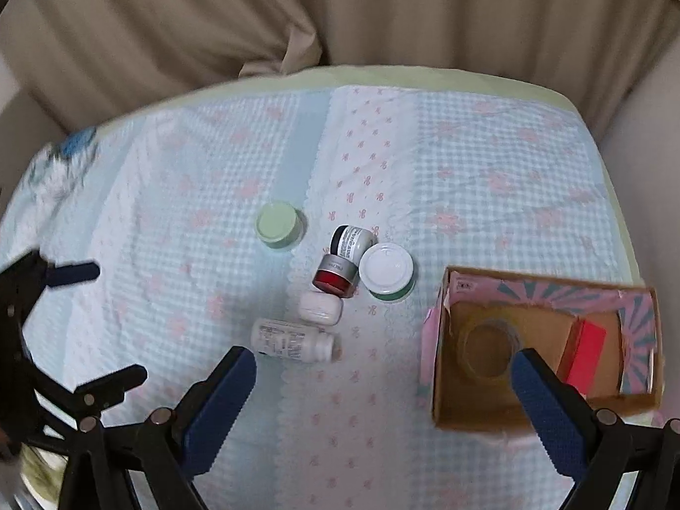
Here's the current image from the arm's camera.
Q: Which way, left or right, should you tell someone standing in front of the camera and facing it to turn so the tape roll is straight ahead?
A: Left.
Q: If this image were shown on a transparent display and viewed from its front, is the black-capped tube to the right or left of the tape roll?
A: Left.
Q: Scanning the picture left to right like English text, which would you reach first, the black-capped tube or the red block @ (586, 355)?
A: The black-capped tube.
Q: Is a small rightward camera yaw a good way to centre the red block @ (586, 355)?
A: Yes.
